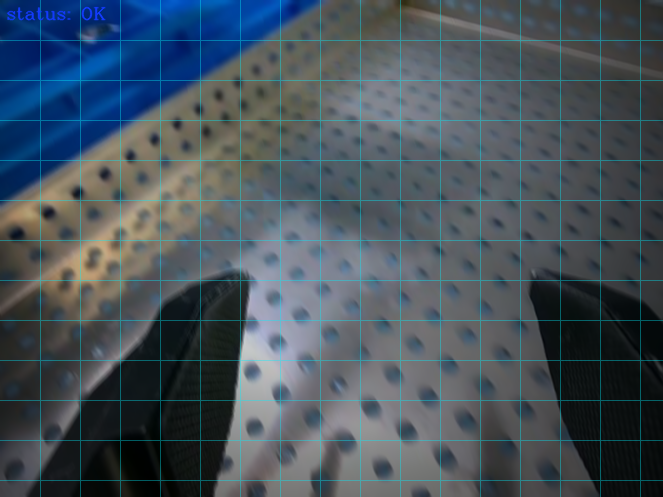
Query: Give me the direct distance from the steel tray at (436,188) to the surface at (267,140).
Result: 4.1 inches.
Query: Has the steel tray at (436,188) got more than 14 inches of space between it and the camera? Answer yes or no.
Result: No.
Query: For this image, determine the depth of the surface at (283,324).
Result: 8.0 inches.
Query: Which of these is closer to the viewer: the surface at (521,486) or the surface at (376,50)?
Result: The surface at (521,486).
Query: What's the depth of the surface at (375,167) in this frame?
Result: 10.2 inches.
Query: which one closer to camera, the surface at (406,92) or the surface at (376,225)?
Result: The surface at (376,225).
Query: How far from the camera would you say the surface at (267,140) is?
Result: 10.9 inches.
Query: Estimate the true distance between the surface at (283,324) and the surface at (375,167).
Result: 4.2 inches.
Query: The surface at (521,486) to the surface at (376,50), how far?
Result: 11.3 inches.
